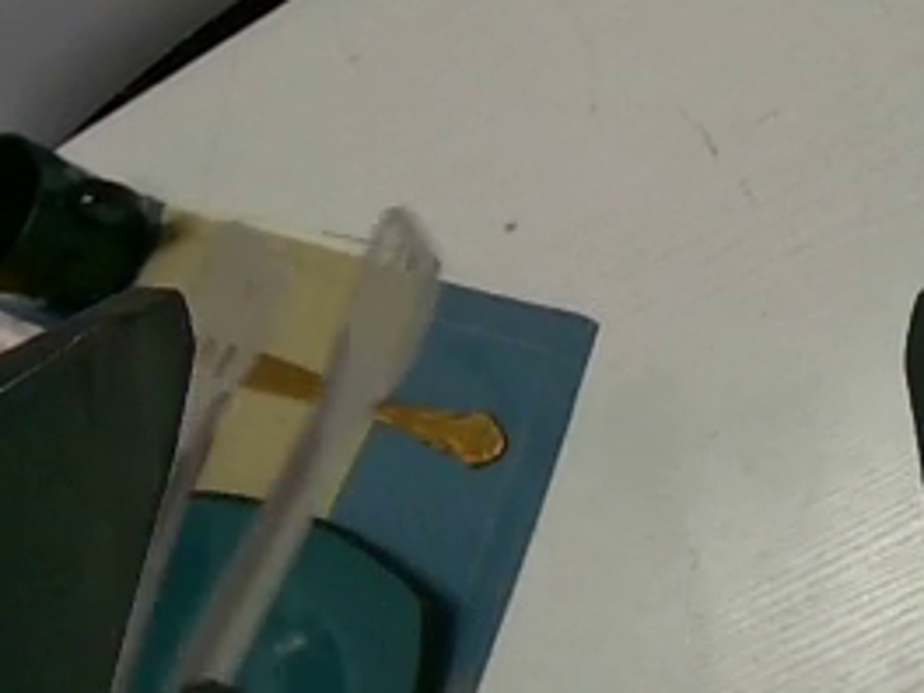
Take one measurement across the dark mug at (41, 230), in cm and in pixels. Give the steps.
Actual size: about 8.0 cm
Opposite edges: (11, 294), (73, 165)
Apparent size = sqrt((73 - 11)^2 + (294 - 165)^2) = 143 px
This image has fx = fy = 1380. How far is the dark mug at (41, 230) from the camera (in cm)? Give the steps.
Depth = focal length * actual size / apparent size = 1380 * 8.0 / 143 = 77.2 cm
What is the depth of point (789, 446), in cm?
59.6
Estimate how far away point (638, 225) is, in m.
0.671
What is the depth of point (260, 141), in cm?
80.6
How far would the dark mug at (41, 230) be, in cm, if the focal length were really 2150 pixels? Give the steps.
Depth = focal length * actual size / apparent size = 2150 * 8.0 / 143 = 120.3 cm
